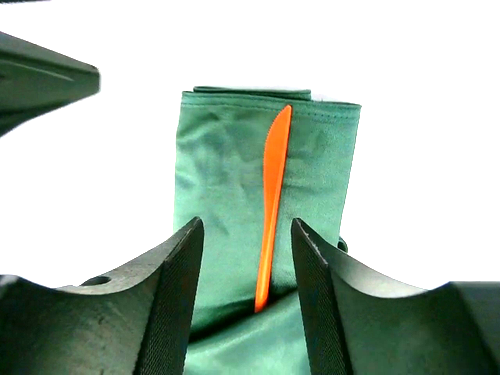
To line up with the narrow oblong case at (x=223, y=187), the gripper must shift left.
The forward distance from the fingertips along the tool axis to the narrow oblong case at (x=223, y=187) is 3.6 cm.
